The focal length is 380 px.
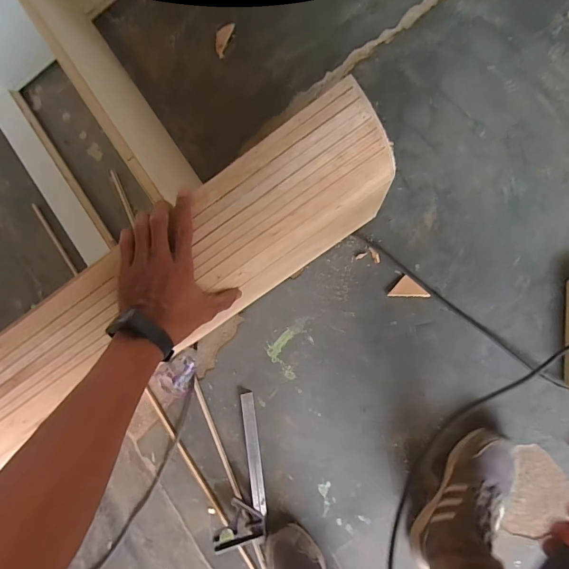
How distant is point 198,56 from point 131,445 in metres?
0.857

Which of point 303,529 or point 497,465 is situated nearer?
point 497,465

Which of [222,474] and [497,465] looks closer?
[497,465]

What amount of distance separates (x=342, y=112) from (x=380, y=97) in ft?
1.443

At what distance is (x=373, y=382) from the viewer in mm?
762

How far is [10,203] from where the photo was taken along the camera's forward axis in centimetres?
88.8

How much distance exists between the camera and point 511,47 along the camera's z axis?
2.335 ft

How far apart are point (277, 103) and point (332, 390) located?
597 millimetres

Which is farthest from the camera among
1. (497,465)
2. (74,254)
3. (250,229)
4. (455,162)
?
(74,254)

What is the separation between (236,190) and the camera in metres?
0.412

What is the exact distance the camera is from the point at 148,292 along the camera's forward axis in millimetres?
396

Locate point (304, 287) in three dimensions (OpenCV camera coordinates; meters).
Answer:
(0.040, 0.005, 0.772)

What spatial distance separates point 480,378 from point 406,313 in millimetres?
180

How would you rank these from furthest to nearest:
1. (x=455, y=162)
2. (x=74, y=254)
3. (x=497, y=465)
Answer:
(x=74, y=254) > (x=455, y=162) > (x=497, y=465)

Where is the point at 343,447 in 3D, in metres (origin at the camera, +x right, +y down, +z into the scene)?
(0.119, 0.331, 0.769)

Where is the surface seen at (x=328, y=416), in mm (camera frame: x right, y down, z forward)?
(91, 270, 774)

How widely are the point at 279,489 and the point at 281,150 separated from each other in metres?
0.677

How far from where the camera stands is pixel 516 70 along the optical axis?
0.708 meters

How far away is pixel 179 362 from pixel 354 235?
1.438ft

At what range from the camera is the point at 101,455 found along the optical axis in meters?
0.291

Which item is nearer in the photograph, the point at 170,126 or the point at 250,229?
the point at 250,229

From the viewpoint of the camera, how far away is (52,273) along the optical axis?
33.77 inches

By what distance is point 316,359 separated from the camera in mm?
772
